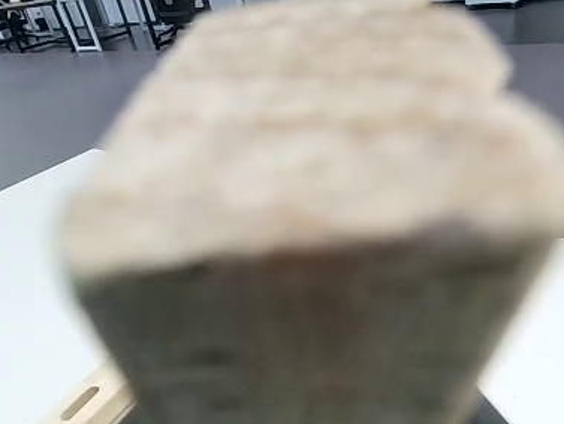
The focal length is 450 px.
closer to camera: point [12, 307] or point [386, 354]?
point [386, 354]
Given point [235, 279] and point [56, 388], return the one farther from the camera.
point [56, 388]
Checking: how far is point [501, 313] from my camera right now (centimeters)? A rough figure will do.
4
